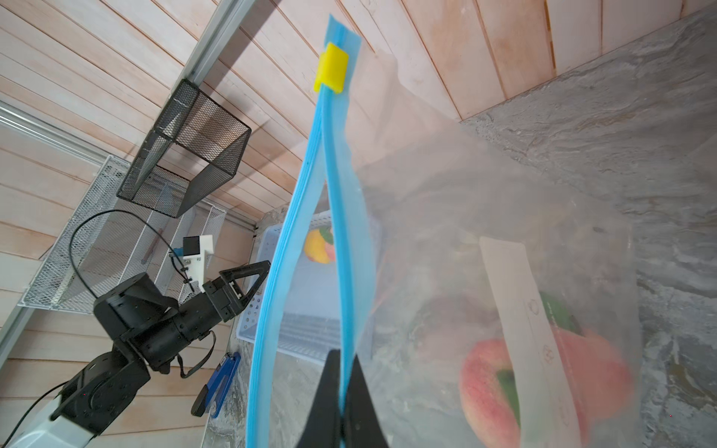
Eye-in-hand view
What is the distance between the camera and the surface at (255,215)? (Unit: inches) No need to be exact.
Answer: 37 in.
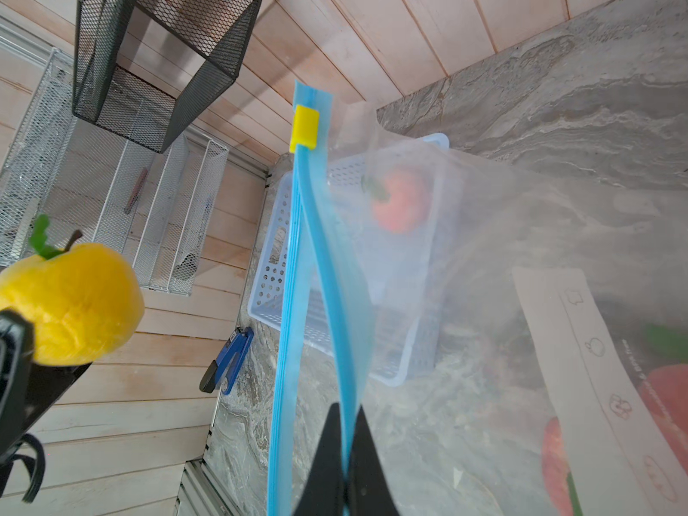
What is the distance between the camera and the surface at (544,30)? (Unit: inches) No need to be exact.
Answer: 14 in.
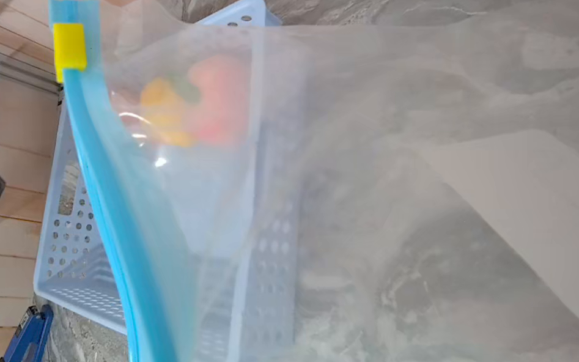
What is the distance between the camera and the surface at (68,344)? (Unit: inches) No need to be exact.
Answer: 21 in.
